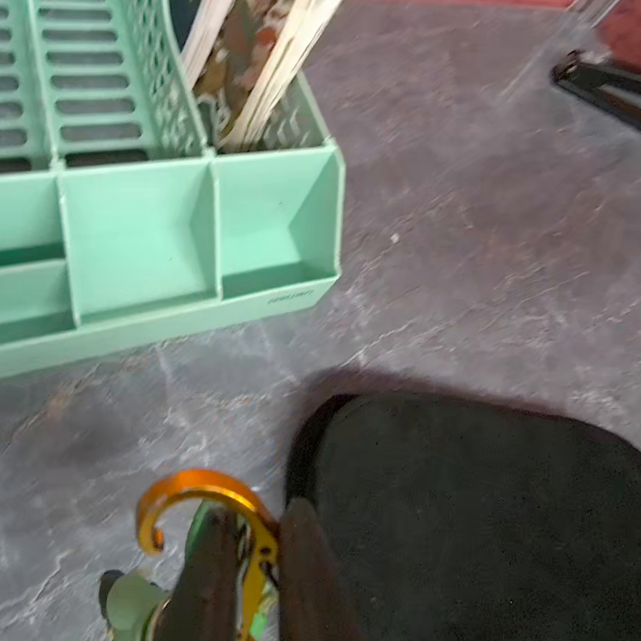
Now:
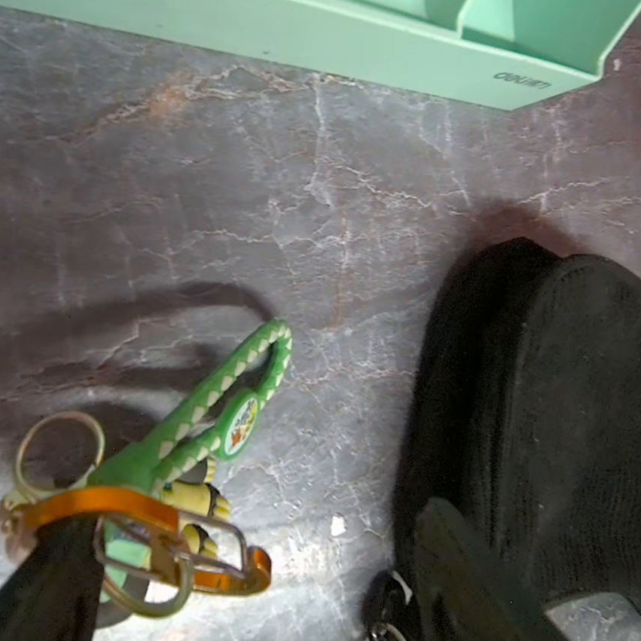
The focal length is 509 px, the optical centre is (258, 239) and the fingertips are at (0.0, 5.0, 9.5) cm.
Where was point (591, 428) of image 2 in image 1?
[437, 521]
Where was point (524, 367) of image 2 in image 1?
[329, 496]
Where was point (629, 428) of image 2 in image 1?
[478, 510]
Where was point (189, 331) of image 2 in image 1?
[96, 552]
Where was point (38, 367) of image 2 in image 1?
out of view
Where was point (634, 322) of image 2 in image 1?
[430, 426]
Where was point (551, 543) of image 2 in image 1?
[426, 634]
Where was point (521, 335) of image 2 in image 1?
[317, 473]
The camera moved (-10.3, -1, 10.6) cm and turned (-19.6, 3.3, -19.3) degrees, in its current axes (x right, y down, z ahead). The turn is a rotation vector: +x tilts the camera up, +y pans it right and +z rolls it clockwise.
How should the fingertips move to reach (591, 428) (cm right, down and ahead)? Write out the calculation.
In image 1: (437, 521)
Lens distortion: small
With the camera's turn undone = (437, 521) rotated by (19.6, -3.3, 19.3) degrees = (323, 355)
Disparity in x = 323 - 591 = -268 px
Pixels from centre = 323 - 258 = 65 px
Depth = (focal length · move right - pixels from centre · move ahead) / disparity = (509 · (-10.3) - 65 · 10.6) / (-268) = (-5242.7 - 689) / (-268) = -5931.7 / (-268) = 22.1 cm
Right of the camera ≈ 14.5 cm
Down from the camera ≈ 7.7 cm
From the fingertips = (right, down, depth) - fingertips = (14.5, 7.7, 22.1) - (0.0, 5.0, 9.5) = (14.5, 2.7, 12.6) cm
If I closed now, would that point be between the fingertips? no
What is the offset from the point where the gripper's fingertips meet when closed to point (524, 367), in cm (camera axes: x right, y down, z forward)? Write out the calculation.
In image 1: (329, 496)
Lens distortion: small
With the camera's turn undone = (329, 496) rotated by (19.6, -3.3, 19.3) degrees = (242, 309)
Disparity in x = 242 - 524 = -282 px
Pixels from centre = 242 - 258 = -16 px
Depth = (focal length · move right - pixels from centre · move ahead) / disparity = (509 · (-10.3) - (-16) · 10.6) / (-282) = (-5242.7 - (-169.6)) / (-282) = -5073.1 / (-282) = 18.0 cm
Right of the camera ≈ 9.4 cm
Down from the camera ≈ 4.3 cm
From the fingertips = (right, down, depth) - fingertips = (9.4, 4.3, 18.0) - (0.0, 5.0, 9.5) = (9.4, -0.7, 8.5) cm
If I closed now, would that point be between the fingertips? no
